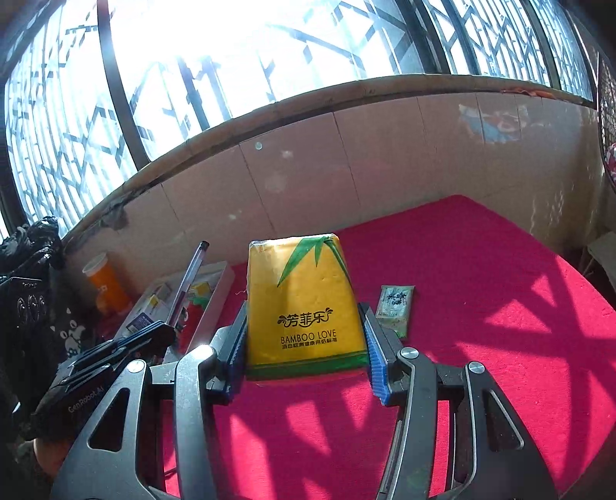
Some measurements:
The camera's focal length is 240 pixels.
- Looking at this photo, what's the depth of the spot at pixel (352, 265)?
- ~40.1 cm
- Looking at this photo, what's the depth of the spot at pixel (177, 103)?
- ~47.4 cm
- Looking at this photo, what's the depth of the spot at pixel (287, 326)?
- ~9.1 cm
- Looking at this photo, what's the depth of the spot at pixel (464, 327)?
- ~22.1 cm
